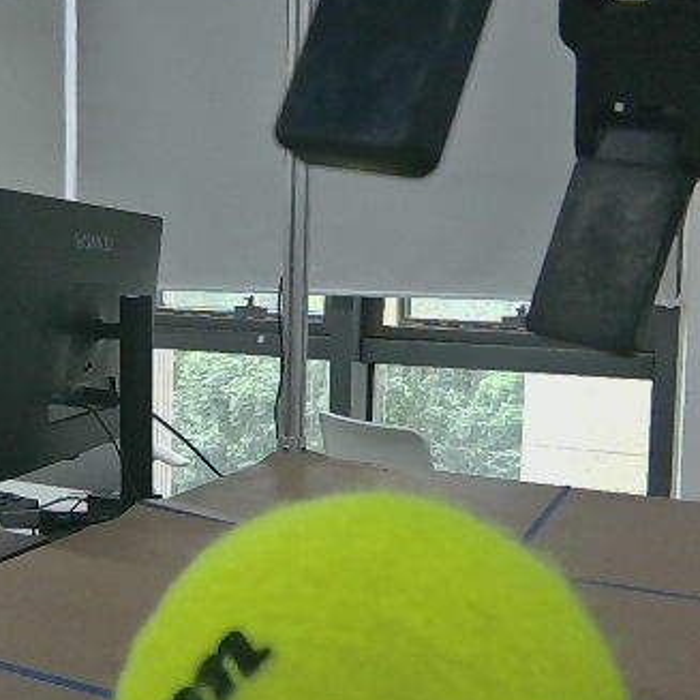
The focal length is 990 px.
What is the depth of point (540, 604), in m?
0.121
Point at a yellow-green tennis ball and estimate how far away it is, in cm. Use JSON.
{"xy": [364, 662], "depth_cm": 11.7}
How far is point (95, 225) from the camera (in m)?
1.240
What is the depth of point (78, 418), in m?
1.238
